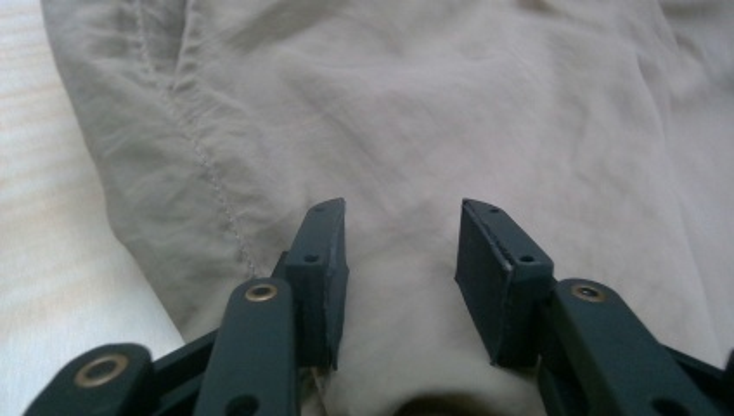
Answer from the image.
Operator: Which has the larger distance to the camera, the bare desk at pixel <35, 174> or the spot at <284, 149>?
Robot: The spot at <284, 149>.
Operator: Find the real distance, not the image one, between the bare desk at pixel <35, 174> and the spot at <172, 201>.
Robot: 4.8 cm.
Operator: Estimate, in the real 3D scene, the distance from the spot at <142, 148> to the spot at <476, 115>.
Robot: 13.7 cm.
Operator: What distance is the spot at <172, 201> from the camera at?
Robot: 9.1 cm.
Operator: How much distance separates the camera from the spot at <476, 115>?
Robot: 17.4 cm.
Operator: is the spot at <489, 120> closer than 34 cm to the camera
(yes/no)
Robot: Yes.
